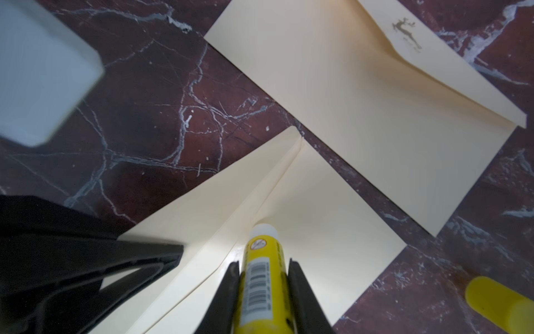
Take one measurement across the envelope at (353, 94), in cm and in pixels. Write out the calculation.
True size ≈ 10.7 cm
Edge pixels: (318, 136), (418, 19)
Size in the image = √((418 - 318)² + (136 - 19)²) = 154 px
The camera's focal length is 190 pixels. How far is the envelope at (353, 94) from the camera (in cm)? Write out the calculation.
Depth = focal length · true size / size in the image = 190 · 10.7 / 154 = 13.2 cm
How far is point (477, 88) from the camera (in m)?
0.140
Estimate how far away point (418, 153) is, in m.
0.141
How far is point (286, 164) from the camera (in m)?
0.140
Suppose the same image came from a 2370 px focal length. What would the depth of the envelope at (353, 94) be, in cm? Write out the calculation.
Depth = focal length · true size / size in the image = 2370 · 10.7 / 154 = 164.7 cm
